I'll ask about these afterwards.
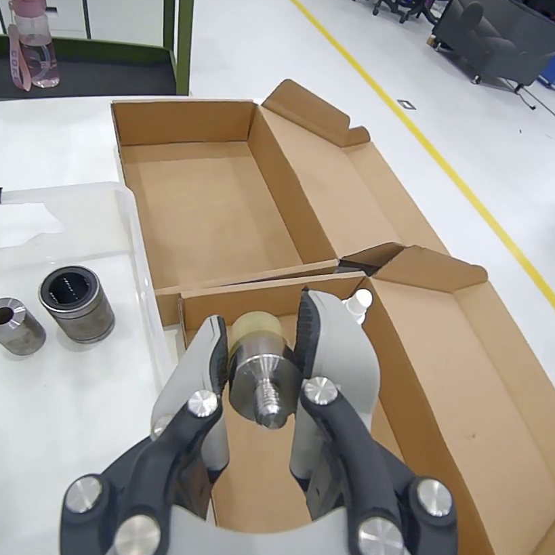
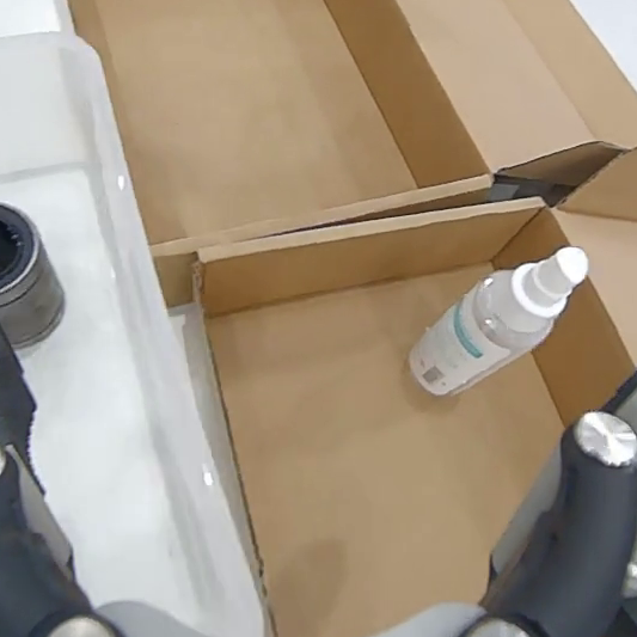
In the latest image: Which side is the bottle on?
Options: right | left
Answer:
right
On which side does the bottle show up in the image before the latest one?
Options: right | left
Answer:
left
